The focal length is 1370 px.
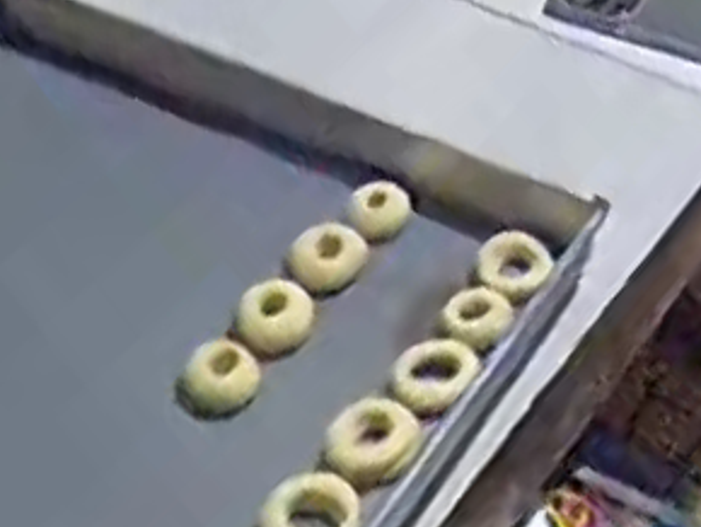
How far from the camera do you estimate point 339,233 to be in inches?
30.87

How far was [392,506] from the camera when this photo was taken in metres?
0.683

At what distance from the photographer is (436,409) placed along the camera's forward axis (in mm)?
715

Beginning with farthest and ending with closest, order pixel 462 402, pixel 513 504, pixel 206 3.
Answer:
pixel 206 3 → pixel 513 504 → pixel 462 402

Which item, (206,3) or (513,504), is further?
(206,3)

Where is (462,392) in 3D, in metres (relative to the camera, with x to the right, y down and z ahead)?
(0.059, 0.067, 0.718)

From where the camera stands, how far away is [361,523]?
26.34 inches

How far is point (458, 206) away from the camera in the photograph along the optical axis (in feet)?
2.726

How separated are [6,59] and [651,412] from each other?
1.190m

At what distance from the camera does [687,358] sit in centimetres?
189.7

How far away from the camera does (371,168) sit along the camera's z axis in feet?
2.756

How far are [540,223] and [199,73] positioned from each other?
0.227 m

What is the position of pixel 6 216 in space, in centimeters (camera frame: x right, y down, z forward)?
(-21.2, -3.0, 85.8)

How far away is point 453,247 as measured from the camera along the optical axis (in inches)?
32.25

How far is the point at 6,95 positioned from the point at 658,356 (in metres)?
1.225

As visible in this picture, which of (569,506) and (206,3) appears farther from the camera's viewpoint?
(206,3)

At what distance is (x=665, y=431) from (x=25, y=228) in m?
1.141

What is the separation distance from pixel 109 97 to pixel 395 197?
7.40 inches

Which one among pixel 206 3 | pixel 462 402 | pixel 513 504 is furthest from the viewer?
pixel 206 3

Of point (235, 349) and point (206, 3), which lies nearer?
point (235, 349)

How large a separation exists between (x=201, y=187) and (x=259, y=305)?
5.22 inches

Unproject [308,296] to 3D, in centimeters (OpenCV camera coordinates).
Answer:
(-2.3, 1.8, 76.0)

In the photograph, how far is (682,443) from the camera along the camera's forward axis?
1792 mm
